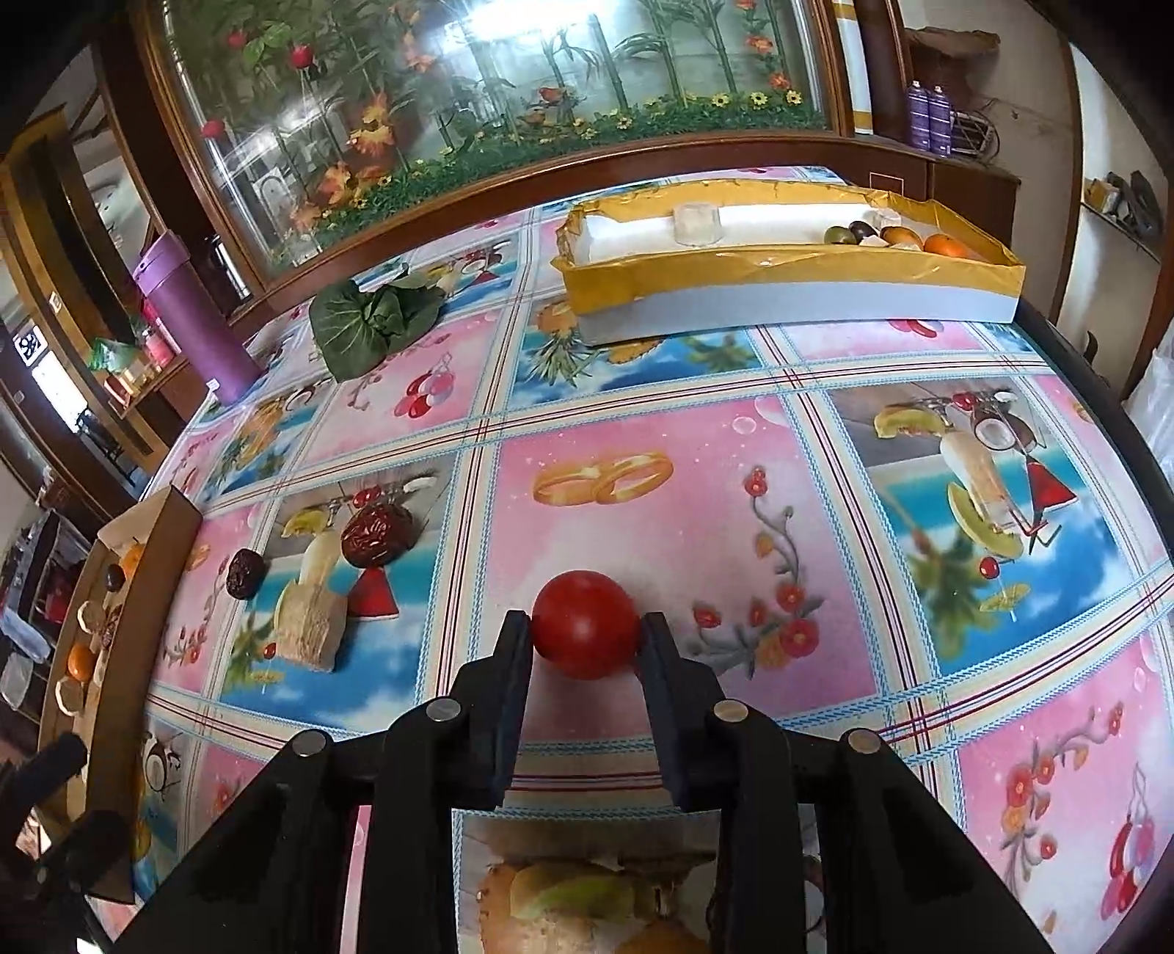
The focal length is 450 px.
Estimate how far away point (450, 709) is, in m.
0.08
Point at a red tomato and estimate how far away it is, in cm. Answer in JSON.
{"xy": [585, 624], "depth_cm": 11.1}
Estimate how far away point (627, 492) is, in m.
0.17
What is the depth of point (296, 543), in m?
0.20
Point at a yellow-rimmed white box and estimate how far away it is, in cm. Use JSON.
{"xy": [629, 279], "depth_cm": 19.0}
